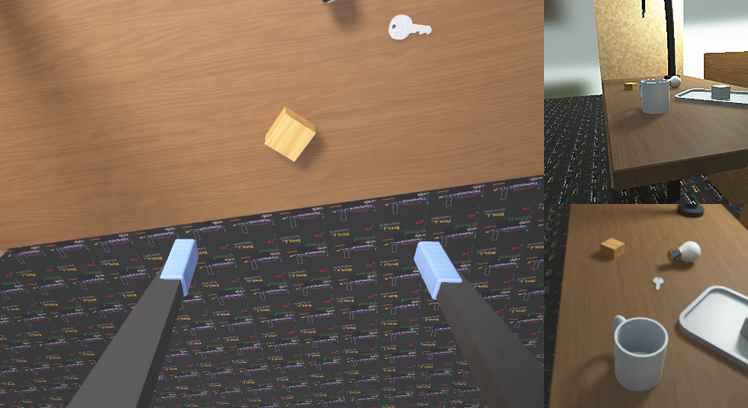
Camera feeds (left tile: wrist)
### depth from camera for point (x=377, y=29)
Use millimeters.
about 359 millimeters

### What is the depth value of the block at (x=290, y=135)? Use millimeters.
about 393 millimeters

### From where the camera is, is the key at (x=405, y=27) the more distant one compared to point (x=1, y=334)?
no

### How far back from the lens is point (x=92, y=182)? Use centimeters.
about 46.1 centimeters

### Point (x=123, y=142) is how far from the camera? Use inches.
about 16.9 inches

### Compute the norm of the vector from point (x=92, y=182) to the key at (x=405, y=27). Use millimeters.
about 414 millimeters

